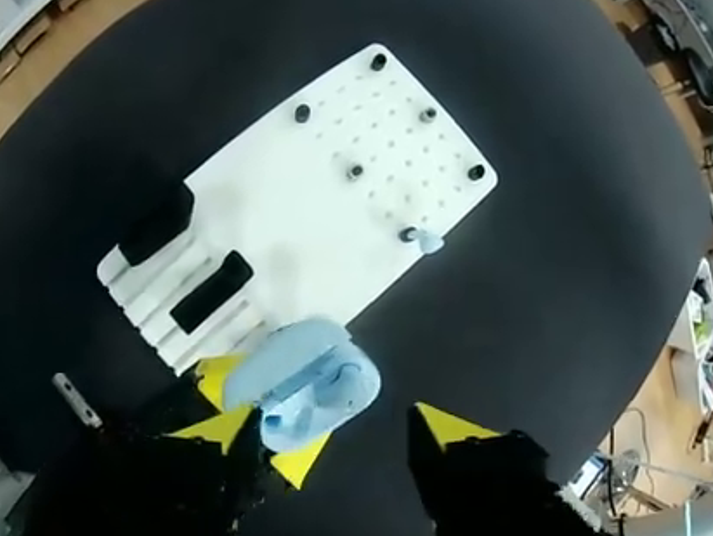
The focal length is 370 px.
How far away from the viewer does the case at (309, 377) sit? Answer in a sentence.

The image puts the case at (309, 377) at a depth of 11.8 cm.

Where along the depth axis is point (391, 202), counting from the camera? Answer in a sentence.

Looking through the camera, point (391, 202) is about 27.1 cm away.

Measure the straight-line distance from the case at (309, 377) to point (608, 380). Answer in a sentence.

From the case at (309, 377) to point (608, 380) it is 37.1 cm.

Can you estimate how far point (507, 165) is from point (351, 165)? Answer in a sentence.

Taking depth into account, point (351, 165) and point (507, 165) are 14.2 cm apart.

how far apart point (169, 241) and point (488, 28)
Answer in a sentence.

The 3D distance between point (169, 241) and point (488, 28) comes to 35.5 cm.

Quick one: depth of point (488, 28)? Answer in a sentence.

The z-distance from the camera to point (488, 28) is 30.0 cm.

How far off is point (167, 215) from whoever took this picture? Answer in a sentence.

Point (167, 215) lies at roughly 21.4 cm from the camera.

